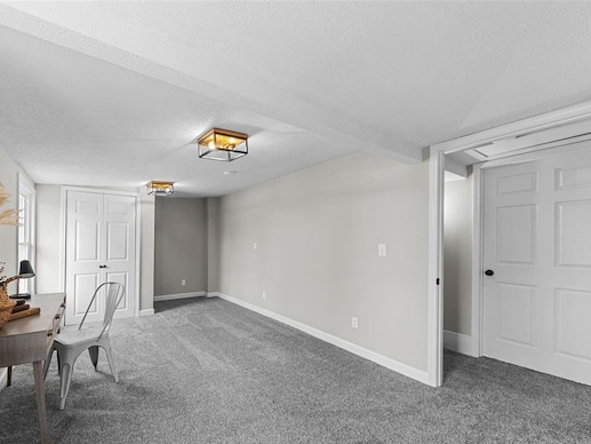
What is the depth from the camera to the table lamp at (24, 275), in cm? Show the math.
Opposite edges: (28, 259), (17, 299)
Real size across the view ≈ 37.3 cm
Apparent size = √((28 - 17)² + (299 - 259)²) = 41 px
Focal length ≈ 330 px
Depth = focal length × real size / apparent size = 330 × 37.3 / 41 = 300.2 cm
